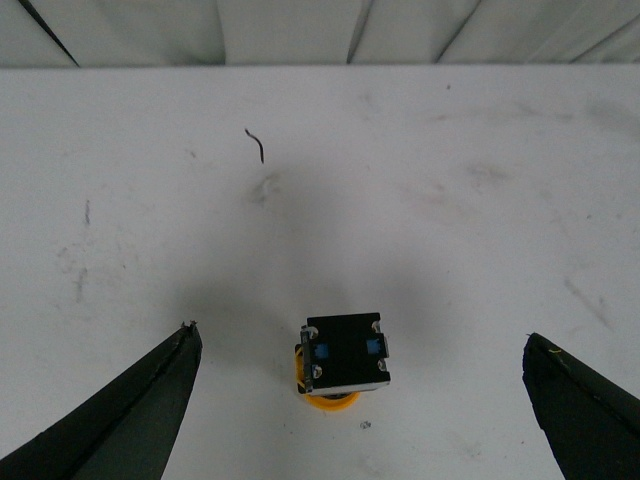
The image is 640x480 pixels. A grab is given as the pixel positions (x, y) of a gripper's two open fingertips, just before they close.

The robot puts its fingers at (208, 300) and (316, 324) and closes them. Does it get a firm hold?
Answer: No

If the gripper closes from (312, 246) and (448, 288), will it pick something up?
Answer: No

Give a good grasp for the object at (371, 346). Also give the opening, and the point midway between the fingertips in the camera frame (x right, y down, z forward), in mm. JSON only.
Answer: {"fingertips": [[276, 370], [394, 358]], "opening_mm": 58, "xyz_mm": [7, 57, 191]}

